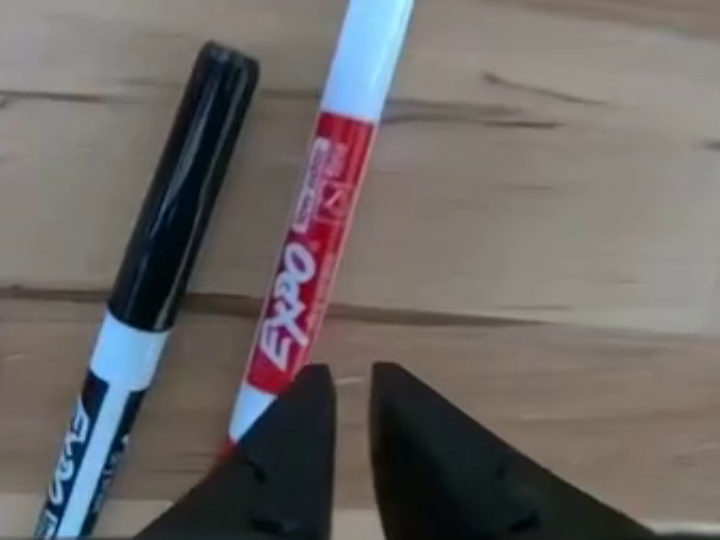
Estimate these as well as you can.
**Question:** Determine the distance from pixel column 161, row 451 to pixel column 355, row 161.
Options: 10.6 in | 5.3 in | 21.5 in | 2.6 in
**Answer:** 2.6 in

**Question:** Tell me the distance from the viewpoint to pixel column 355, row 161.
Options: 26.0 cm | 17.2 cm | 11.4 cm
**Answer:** 11.4 cm

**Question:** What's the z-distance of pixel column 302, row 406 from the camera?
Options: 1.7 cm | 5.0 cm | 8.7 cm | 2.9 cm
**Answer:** 8.7 cm

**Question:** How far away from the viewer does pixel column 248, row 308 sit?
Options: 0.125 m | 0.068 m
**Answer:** 0.125 m

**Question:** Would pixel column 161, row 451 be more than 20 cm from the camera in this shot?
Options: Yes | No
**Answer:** No

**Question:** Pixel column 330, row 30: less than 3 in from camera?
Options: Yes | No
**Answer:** No

